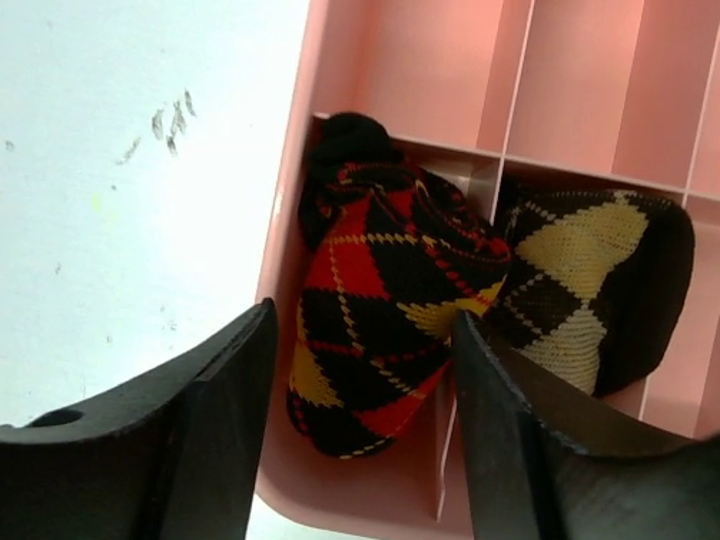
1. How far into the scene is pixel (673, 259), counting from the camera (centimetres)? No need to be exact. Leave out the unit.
17
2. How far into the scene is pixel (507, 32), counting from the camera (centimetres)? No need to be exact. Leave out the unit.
22
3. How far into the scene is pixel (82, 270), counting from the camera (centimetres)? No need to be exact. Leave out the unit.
25
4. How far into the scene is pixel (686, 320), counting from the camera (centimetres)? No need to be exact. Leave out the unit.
23
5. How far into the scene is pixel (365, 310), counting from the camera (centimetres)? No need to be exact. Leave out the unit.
15
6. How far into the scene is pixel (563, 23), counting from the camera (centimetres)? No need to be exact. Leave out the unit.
23
